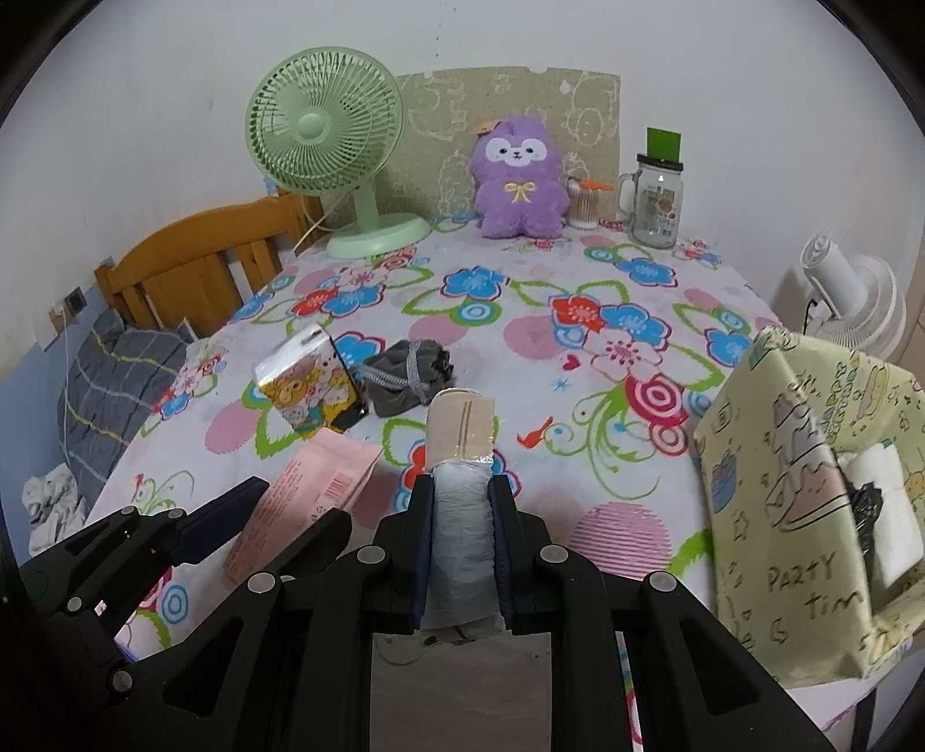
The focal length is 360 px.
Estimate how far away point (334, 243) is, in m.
0.500
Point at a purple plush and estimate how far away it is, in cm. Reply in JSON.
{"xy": [521, 194], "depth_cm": 43.6}
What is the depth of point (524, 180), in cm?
42.8
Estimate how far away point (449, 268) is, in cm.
41.3
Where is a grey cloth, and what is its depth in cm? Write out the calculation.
Pixel: (403, 377)
Edges: (368, 395), (449, 354)
Size in pixels = √((449 - 368)² + (395 - 354)²) = 91 px
Actual size ≈ 6.0 cm
Distance = focal length × actual size / size in pixels = 360 × 6.0 / 91 = 23.7 cm
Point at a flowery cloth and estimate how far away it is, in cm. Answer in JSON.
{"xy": [602, 343], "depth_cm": 28.0}
